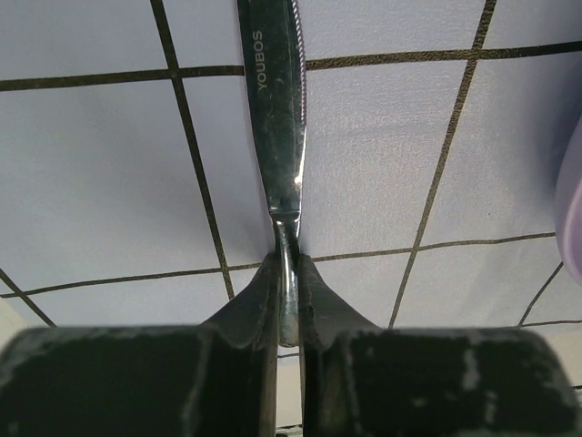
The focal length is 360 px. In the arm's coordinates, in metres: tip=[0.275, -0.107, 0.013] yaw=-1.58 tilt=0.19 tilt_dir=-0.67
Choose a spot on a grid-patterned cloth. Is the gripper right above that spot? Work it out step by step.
Grid-patterned cloth: pixel (110, 182)
Going straight down, the gripper lands at: (288, 263)
Offset right in the picture ≈ -0.057 m
Offset up in the picture ≈ 0.046 m
Picture right, in the arm's axes = (cos(yaw), sin(yaw)) = (cos(-1.58), sin(-1.58)) = (-0.009, -1.000)
Picture up, in the arm's axes = (-sin(yaw), cos(yaw)) = (1.000, -0.009)
Move = offset right * picture right + offset up * picture up = -0.057 * (-0.009, -1.000) + 0.046 * (1.000, -0.009) = (0.047, 0.057) m
Goal = tip + move = (0.275, -0.107) + (0.047, 0.057) = (0.322, -0.050) m
Length of the move = sqrt(0.047^2 + 0.057^2) = 0.074 m
Lined up (within 0.02 m)? 0.074 >= 0.02, so no
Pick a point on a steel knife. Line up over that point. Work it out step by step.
Steel knife: pixel (277, 117)
Going straight down, the gripper lands at: (288, 263)
Offset right in the picture ≈ -0.003 m
Offset up in the picture ≈ 0.068 m
Picture right, in the arm's axes = (cos(yaw), sin(yaw)) = (cos(-1.58), sin(-1.58)) = (-0.009, -1.000)
Picture up, in the arm's axes = (-sin(yaw), cos(yaw)) = (1.000, -0.009)
Move = offset right * picture right + offset up * picture up = -0.003 * (-0.009, -1.000) + 0.068 * (1.000, -0.009) = (0.068, 0.002) m
Goal = tip + move = (0.275, -0.107) + (0.068, 0.002) = (0.343, -0.105) m
Length of the move = sqrt(0.068^2 + 0.002^2) = 0.068 m
Already lined up (within 0.02 m)? 0.068 >= 0.02, so no
